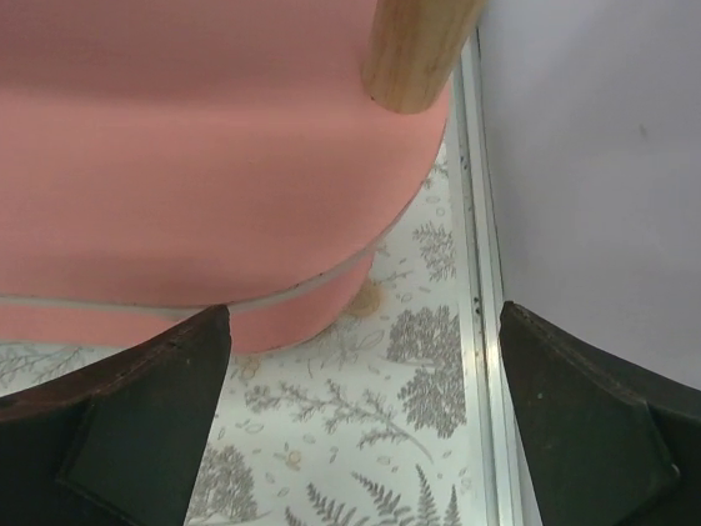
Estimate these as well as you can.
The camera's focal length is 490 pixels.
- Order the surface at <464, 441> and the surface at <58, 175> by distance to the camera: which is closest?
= surface at <58, 175>
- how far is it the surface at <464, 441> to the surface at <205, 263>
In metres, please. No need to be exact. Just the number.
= 0.26
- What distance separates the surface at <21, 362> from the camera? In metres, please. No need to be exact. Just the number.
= 0.32
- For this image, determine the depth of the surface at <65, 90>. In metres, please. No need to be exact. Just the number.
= 0.16
